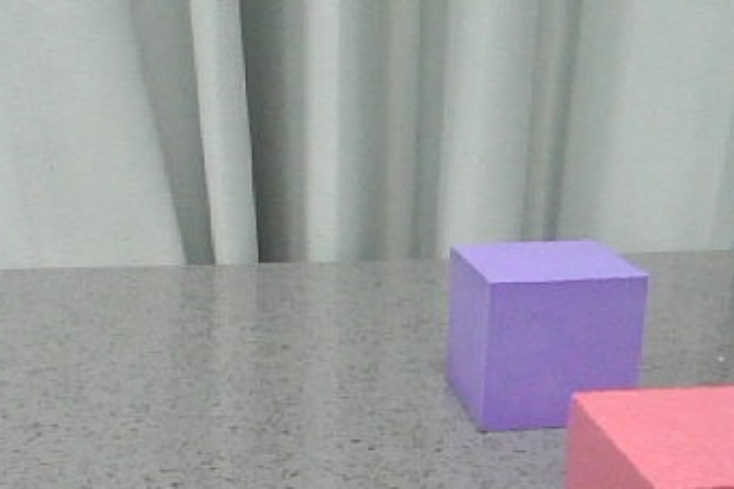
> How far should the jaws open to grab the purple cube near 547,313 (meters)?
0.079 meters.
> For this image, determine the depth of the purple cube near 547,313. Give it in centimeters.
39.1 centimeters.
